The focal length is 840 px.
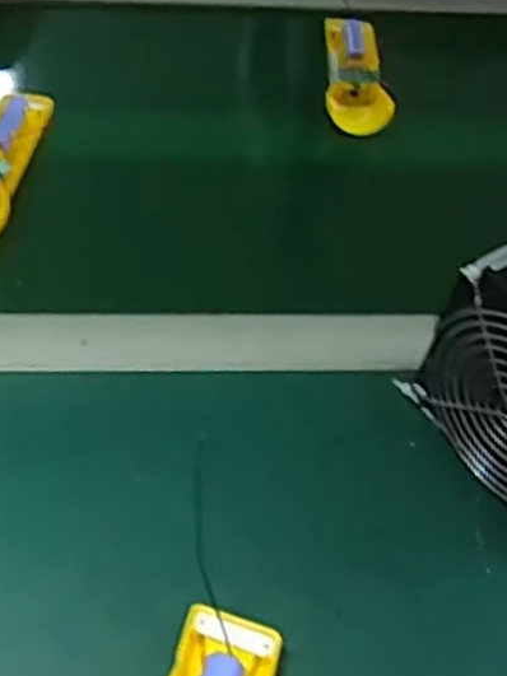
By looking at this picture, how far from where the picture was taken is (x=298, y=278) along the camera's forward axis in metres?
1.20

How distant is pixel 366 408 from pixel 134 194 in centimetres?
92.0

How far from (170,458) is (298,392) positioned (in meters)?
0.09

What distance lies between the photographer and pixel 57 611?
1.342 feet

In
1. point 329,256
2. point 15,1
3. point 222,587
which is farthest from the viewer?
point 329,256

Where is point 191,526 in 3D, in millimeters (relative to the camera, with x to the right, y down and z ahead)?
(-32, 95, 435)

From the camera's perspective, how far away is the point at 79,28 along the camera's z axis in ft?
4.06

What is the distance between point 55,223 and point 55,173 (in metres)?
0.09

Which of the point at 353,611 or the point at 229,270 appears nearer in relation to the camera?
the point at 353,611

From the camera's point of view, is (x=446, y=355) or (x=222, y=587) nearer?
(x=222, y=587)

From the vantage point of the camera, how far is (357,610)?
0.43m

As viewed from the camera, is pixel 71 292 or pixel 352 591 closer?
pixel 352 591

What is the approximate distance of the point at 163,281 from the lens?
4.477 ft

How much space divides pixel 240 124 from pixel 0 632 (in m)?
0.89

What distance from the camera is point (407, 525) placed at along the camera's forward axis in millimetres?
466

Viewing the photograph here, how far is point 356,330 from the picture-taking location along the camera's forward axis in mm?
505

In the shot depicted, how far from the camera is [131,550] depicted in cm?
42.8

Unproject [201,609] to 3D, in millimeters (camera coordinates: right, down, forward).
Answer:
(-25, 125, 404)

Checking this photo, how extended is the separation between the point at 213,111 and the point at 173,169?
0.430 feet

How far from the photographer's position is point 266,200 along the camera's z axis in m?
1.20

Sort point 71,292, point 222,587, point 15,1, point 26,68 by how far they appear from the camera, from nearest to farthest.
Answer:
point 222,587 → point 15,1 → point 26,68 → point 71,292

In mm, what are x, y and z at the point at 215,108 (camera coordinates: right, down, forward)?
(-54, -334, 1189)

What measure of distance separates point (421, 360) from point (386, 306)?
2.067 ft
